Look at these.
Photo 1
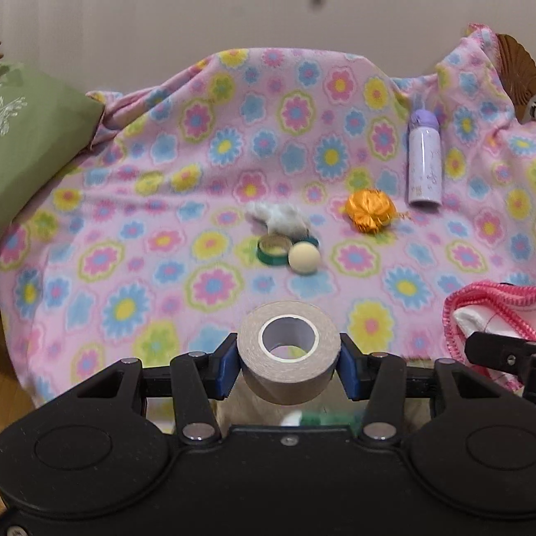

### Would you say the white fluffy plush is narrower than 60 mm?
Yes.

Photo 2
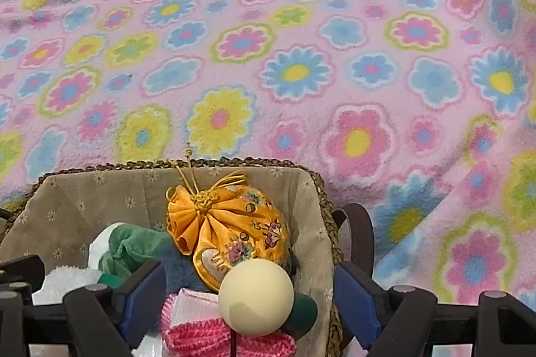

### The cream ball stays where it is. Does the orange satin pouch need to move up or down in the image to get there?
down

